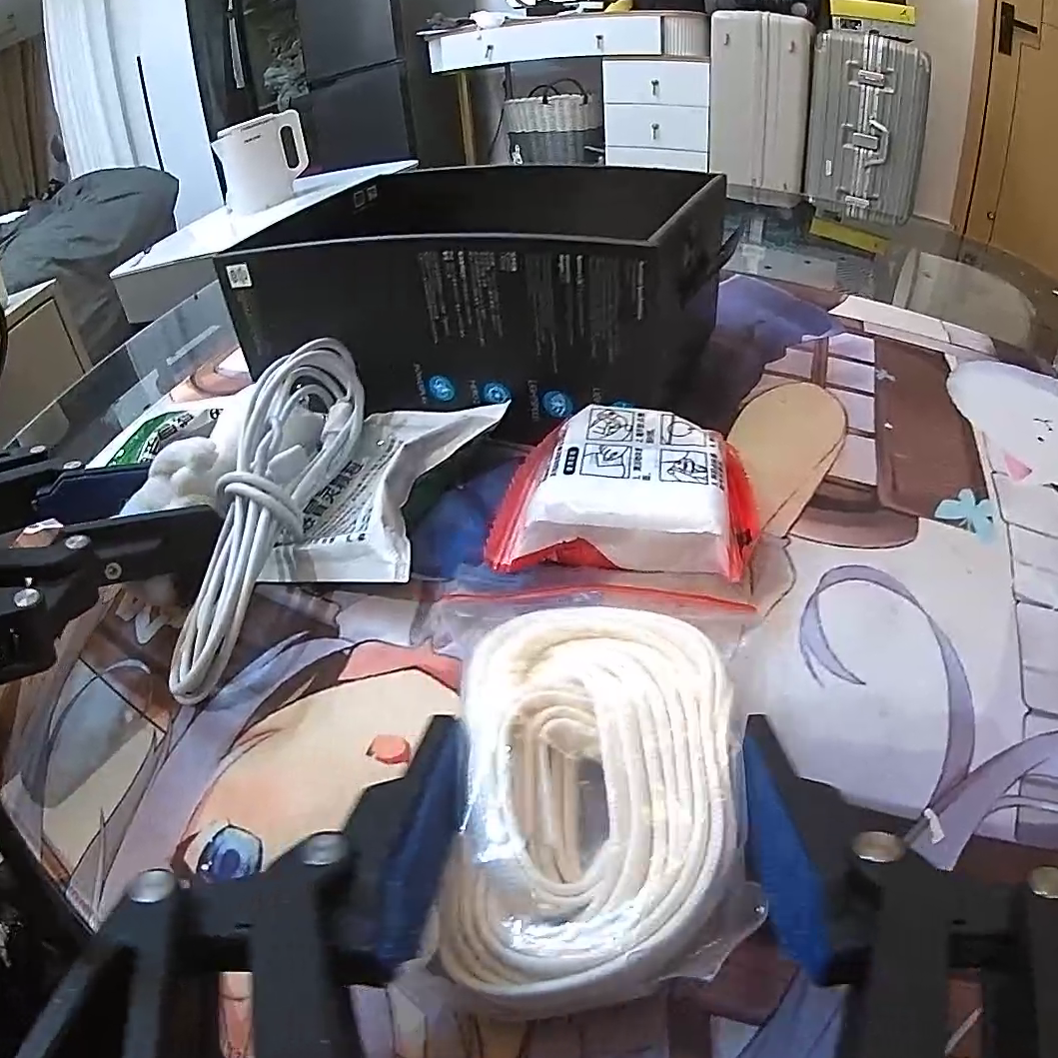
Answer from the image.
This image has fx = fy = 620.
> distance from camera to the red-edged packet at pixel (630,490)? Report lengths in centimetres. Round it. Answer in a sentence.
Looking through the camera, the red-edged packet at pixel (630,490) is about 15 centimetres away.
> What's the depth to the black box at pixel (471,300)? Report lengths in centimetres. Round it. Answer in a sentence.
The black box at pixel (471,300) is at a depth of 17 centimetres.
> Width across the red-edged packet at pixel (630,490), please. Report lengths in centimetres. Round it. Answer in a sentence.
The red-edged packet at pixel (630,490) is roughly 7 centimetres across.
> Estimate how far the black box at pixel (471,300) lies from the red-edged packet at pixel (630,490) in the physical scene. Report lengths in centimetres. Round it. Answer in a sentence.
The red-edged packet at pixel (630,490) and the black box at pixel (471,300) sit about 8 centimetres from each other.
